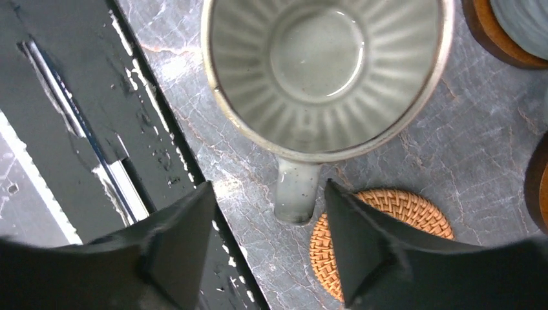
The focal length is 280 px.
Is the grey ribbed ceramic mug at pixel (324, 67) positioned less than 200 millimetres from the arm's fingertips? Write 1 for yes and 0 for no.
1
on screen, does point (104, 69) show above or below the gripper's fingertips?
Point (104, 69) appears above the gripper's fingertips in the 2D image.
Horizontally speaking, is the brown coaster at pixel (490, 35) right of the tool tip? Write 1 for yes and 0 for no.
1
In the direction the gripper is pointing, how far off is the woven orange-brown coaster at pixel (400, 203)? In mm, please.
11 millimetres from the fingertips.
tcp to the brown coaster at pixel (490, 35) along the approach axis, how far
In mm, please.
That'd be 66 millimetres.
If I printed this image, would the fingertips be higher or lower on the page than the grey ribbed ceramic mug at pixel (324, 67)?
The fingertips are lower in the image.
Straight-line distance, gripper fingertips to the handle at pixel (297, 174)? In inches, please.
The handle at pixel (297, 174) is 1.6 inches away.
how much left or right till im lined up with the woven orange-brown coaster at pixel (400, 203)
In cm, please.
8.7 centimetres right.
